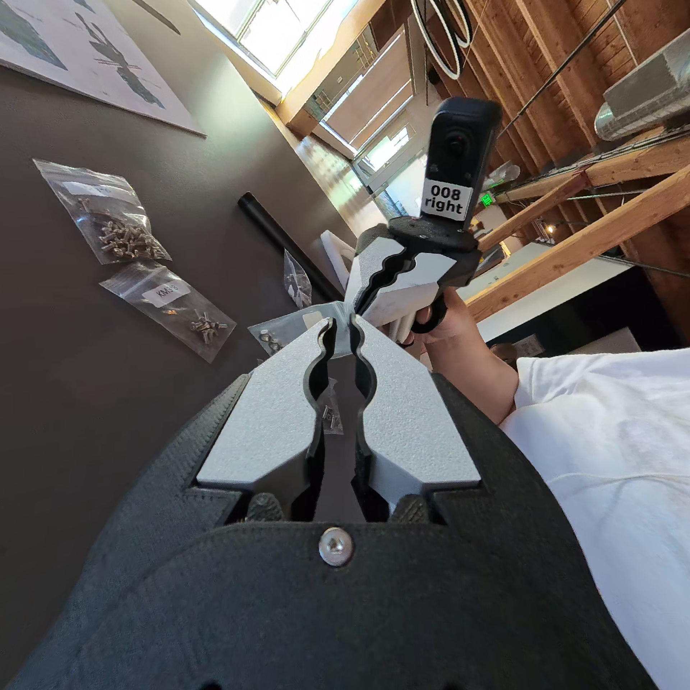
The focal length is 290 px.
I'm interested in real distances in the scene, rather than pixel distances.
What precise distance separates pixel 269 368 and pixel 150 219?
156 mm

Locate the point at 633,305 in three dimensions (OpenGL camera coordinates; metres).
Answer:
(4.012, 0.552, -4.027)

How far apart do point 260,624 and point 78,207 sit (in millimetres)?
196

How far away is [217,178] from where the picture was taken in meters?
0.27

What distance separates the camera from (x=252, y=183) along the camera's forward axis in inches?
12.91

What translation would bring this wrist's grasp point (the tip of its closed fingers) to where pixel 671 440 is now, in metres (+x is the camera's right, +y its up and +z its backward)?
(0.221, -0.079, -0.042)

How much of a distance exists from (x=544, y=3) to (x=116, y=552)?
534.5 centimetres

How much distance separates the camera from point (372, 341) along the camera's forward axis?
0.368 feet

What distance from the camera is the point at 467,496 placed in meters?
0.06

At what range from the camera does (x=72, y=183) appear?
150 millimetres

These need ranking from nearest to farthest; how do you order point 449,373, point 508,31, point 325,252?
point 449,373, point 325,252, point 508,31

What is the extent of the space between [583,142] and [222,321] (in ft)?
20.30

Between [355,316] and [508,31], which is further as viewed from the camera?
[508,31]

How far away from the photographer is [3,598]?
75 millimetres

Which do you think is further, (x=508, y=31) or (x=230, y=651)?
(x=508, y=31)

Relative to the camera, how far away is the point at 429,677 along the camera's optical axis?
0.04 meters

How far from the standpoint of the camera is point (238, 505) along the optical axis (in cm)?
6.0

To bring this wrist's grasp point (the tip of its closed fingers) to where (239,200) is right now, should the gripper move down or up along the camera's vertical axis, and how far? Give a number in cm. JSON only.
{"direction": "up", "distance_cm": 12.2}

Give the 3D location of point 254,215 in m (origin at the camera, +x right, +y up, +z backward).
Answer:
(-0.088, 0.125, -0.279)

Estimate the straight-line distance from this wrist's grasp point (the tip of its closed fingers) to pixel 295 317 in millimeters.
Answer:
26

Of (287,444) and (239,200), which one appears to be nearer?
(287,444)

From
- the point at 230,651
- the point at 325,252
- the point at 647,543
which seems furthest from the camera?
the point at 325,252

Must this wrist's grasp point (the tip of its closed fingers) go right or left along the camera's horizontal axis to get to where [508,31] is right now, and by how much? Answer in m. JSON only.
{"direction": "right", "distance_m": 2.324}

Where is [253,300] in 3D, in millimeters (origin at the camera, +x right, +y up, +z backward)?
(-70, 34, -221)

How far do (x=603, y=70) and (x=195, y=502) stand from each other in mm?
5272

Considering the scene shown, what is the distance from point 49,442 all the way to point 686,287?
231.77 inches

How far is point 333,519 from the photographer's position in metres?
0.17
